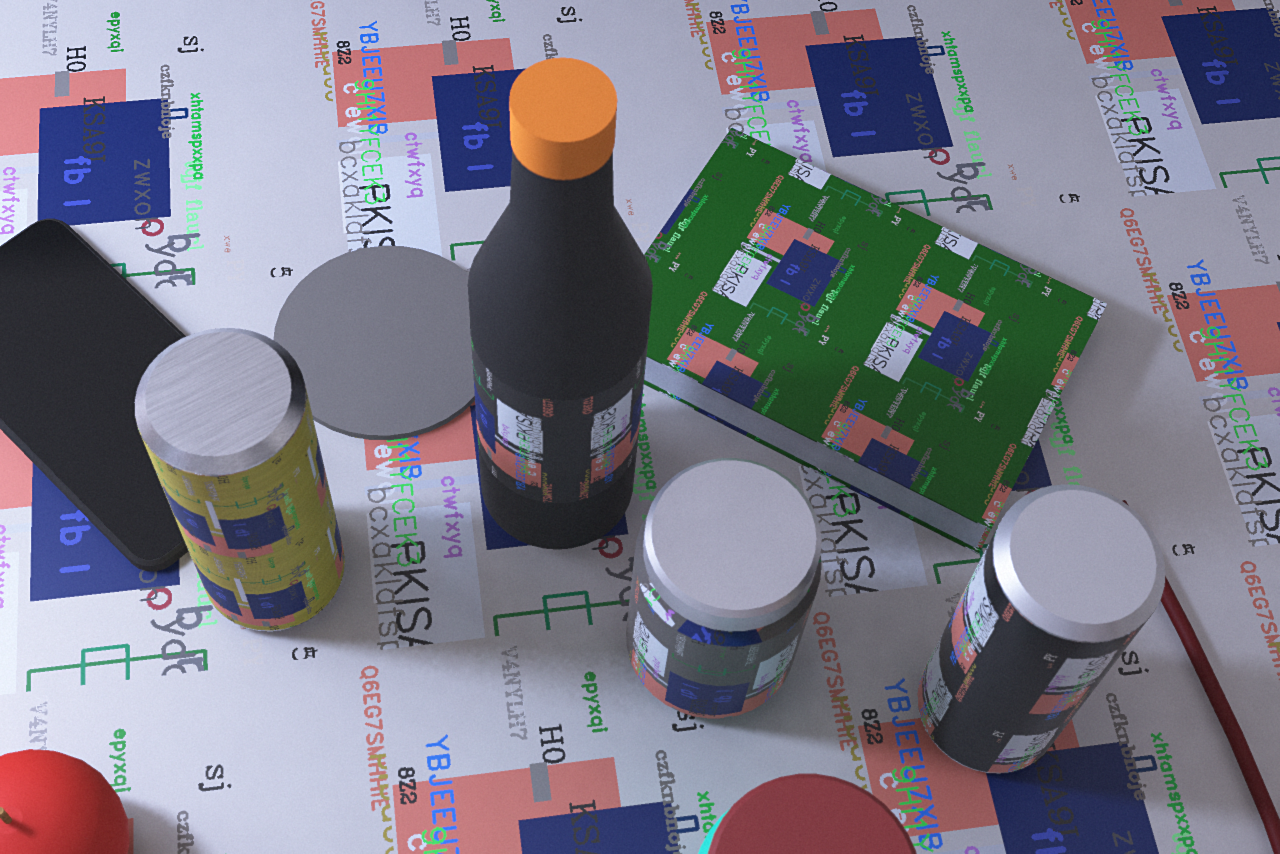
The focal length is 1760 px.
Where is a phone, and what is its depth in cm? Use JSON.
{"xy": [84, 385], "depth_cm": 69.3}
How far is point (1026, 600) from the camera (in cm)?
53.1
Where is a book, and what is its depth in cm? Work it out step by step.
Pixel: (859, 336)
Edges: (659, 234), (1042, 429)
Size in pixels = sqrt((1042 - 659)**2 + (429 - 234)**2) = 430 px
Physical size ~ 17.3 cm
Distance = focal length * physical size / size in pixels = 1760 * 17.3 / 430 = 70.8 cm
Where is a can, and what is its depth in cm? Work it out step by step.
Pixel: (1039, 626)
Edges: (971, 579), (1101, 679)
Size in pixels = sqrt((1101 - 971)**2 + (679 - 579)**2) = 164 px
Physical size ~ 5.2 cm
Distance = focal length * physical size / size in pixels = 1760 * 5.2 / 164 = 55.8 cm
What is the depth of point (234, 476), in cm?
54.4
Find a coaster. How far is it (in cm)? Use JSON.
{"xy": [382, 341], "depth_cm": 71.4}
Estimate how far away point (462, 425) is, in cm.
70.2
